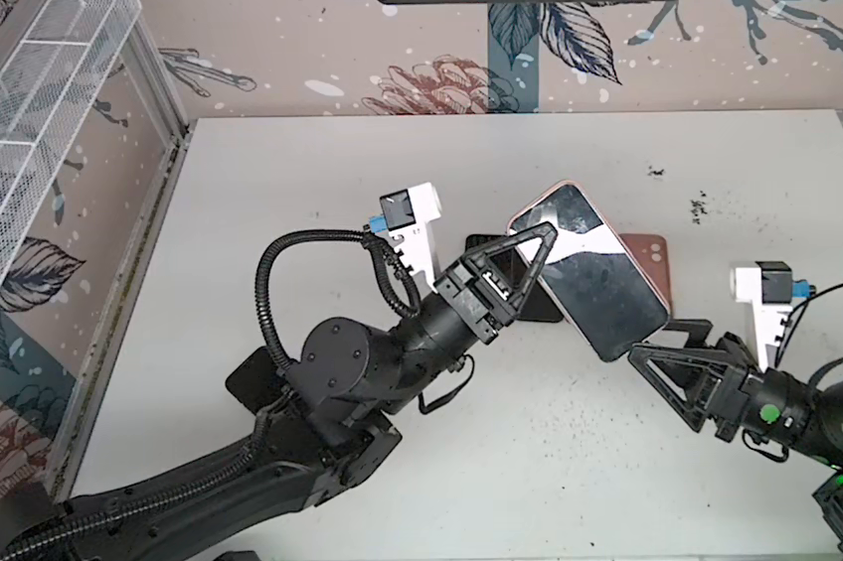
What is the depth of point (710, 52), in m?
1.214
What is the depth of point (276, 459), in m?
0.538
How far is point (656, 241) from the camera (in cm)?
108.5
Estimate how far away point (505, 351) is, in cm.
96.6
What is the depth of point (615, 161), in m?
1.198
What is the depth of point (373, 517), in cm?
83.0
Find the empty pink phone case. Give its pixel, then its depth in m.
(648, 253), 1.071 m
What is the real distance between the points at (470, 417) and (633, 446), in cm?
20.3
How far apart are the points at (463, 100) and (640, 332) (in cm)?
73.9
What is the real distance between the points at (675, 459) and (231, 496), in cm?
56.6
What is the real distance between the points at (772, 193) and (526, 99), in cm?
43.4
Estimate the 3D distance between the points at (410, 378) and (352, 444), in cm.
6.8
